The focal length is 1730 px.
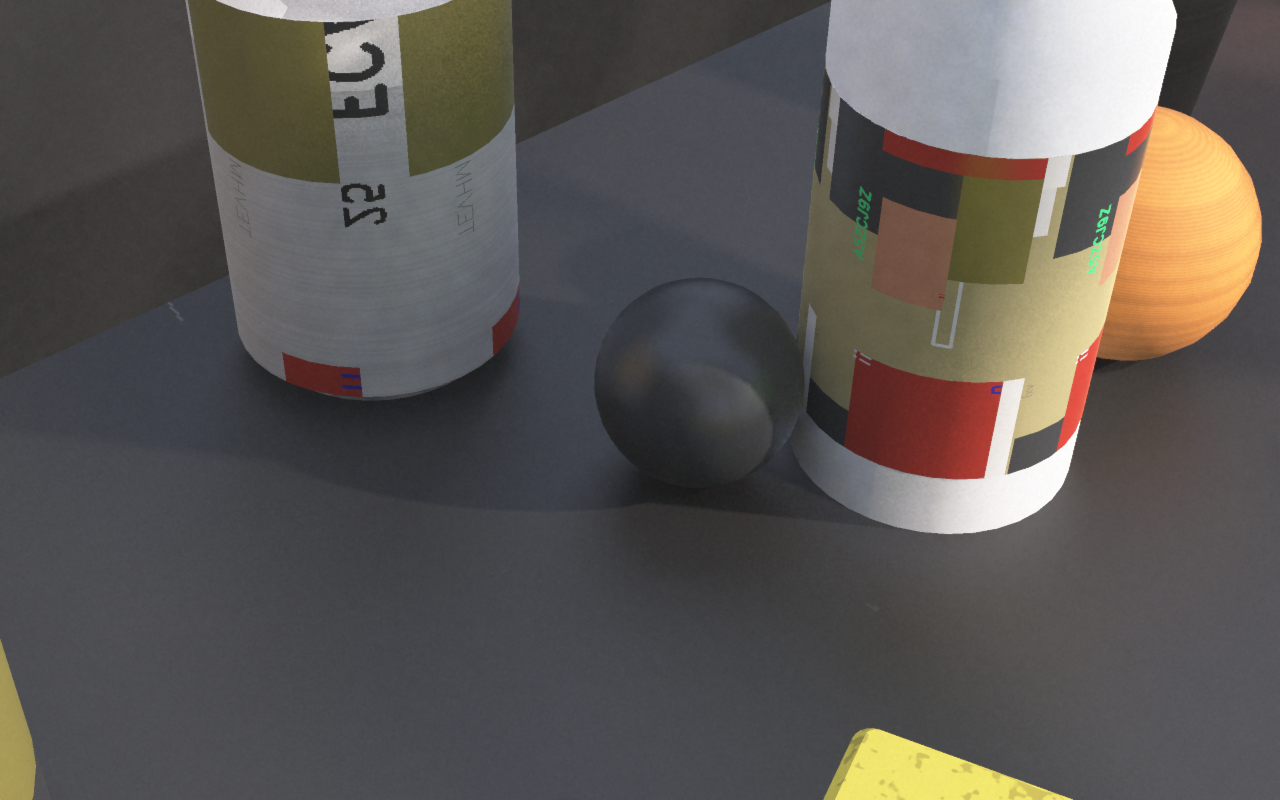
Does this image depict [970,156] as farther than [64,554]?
No

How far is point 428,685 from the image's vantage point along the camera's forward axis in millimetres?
317

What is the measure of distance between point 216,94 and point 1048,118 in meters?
0.158

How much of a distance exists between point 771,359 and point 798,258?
9.3 cm

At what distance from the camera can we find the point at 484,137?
1.138 ft

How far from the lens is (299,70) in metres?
0.321

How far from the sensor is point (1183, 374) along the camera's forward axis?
392mm

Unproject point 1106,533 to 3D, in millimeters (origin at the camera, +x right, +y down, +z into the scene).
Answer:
(95, 27, 352)

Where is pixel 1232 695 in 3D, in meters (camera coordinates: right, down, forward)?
(0.110, 0.055, 0.319)

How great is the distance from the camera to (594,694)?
0.316 metres

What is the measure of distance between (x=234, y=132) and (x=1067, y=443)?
178 mm

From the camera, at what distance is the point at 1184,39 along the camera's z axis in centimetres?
41.8

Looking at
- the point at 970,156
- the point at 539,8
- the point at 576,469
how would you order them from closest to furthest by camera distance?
the point at 970,156 → the point at 576,469 → the point at 539,8

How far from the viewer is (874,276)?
0.319 metres

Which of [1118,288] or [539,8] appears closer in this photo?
[1118,288]

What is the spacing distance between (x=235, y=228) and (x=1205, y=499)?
8.24 inches

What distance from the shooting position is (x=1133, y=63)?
28.9 cm

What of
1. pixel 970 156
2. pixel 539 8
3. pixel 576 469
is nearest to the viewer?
pixel 970 156

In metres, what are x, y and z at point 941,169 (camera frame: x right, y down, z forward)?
(0.052, -0.040, 0.298)

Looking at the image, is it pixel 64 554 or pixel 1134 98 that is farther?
pixel 64 554

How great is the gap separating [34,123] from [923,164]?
0.496 metres

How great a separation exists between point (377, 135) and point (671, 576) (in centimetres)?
10.3

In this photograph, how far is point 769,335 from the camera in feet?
1.109
